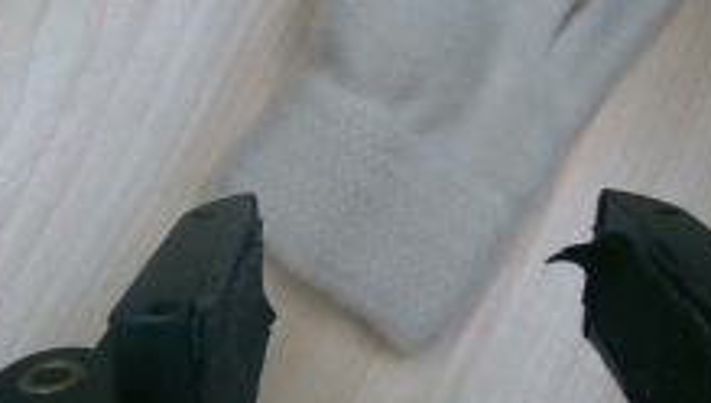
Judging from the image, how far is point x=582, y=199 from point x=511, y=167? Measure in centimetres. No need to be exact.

approximately 3 centimetres

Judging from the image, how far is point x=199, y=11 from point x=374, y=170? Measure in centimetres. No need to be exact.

approximately 8 centimetres

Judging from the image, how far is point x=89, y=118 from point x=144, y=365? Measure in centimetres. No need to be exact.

approximately 15 centimetres

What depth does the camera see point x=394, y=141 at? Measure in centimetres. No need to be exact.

approximately 19 centimetres

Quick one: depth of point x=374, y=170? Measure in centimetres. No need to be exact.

approximately 19 centimetres

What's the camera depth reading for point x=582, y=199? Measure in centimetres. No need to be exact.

approximately 22 centimetres

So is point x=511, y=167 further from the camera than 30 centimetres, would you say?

no

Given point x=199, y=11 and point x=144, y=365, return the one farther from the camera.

point x=199, y=11

